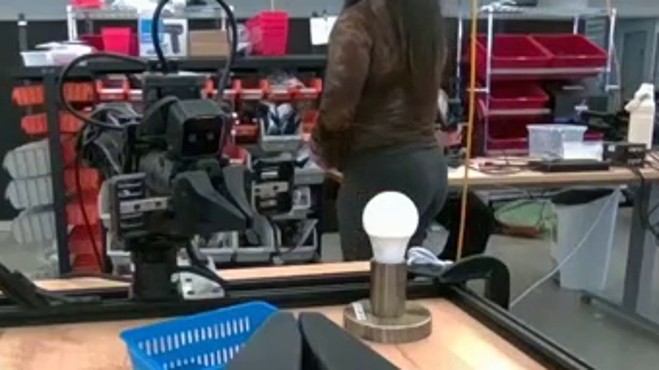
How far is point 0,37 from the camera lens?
3.42 m

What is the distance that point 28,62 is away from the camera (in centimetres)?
242.2

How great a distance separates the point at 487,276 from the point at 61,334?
20.77 inches

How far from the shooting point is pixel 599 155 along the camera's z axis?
2.72 meters

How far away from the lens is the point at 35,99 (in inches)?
98.60

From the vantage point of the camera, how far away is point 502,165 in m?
2.60

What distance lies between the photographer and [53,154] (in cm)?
247.1

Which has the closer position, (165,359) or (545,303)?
(165,359)

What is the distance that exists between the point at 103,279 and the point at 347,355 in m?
0.80

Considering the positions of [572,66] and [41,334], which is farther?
[572,66]

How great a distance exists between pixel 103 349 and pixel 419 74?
1083 mm

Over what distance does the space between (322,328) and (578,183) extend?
100.68 inches

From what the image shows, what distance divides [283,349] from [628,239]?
3435 mm

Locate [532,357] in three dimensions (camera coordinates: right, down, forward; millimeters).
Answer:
(196, 171, 643)

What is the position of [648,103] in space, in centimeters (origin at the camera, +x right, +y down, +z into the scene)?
(125.8, -31.7, 276.3)

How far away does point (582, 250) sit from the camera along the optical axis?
315.4cm

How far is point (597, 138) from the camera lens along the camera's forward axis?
2.87 metres

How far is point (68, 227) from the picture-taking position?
2.51 metres

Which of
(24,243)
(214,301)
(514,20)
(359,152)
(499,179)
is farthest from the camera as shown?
(514,20)

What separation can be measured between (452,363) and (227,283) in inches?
11.68

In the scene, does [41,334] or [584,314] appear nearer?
[41,334]

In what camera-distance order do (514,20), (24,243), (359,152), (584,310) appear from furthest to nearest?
1. (514,20)
2. (584,310)
3. (24,243)
4. (359,152)

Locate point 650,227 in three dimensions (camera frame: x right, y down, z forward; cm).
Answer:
(132.7, 18.8, 285.7)
